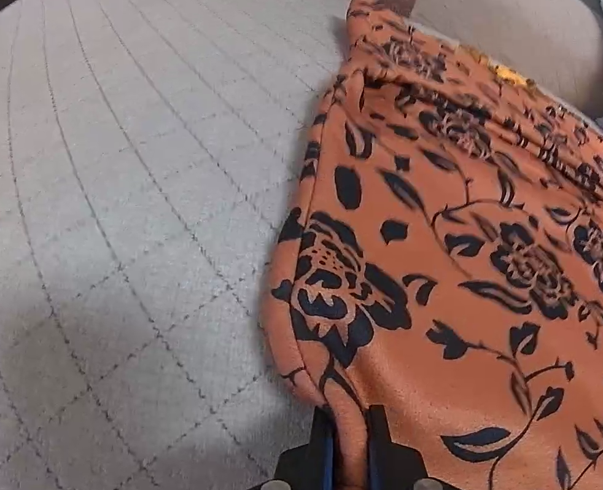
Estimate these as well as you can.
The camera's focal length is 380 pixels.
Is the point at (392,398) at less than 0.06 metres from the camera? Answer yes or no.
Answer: No
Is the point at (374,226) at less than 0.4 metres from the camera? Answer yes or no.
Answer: Yes
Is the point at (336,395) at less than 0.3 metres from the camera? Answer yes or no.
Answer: Yes
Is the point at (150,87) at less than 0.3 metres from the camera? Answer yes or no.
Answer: Yes
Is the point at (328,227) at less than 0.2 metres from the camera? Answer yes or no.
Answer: Yes
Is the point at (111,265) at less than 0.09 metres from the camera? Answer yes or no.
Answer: No
